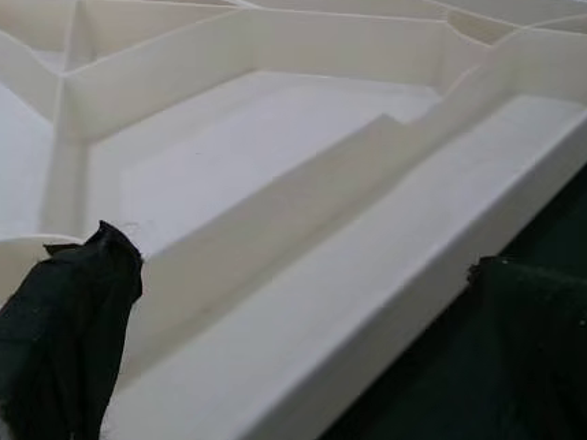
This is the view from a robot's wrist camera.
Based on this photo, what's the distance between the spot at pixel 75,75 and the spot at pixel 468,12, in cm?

20.2 centimetres

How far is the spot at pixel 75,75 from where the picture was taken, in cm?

24.1 centimetres

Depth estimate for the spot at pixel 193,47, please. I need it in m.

0.276 metres

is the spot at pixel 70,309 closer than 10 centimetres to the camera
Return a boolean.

true

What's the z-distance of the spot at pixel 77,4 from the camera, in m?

0.307 metres

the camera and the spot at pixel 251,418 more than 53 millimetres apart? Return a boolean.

true

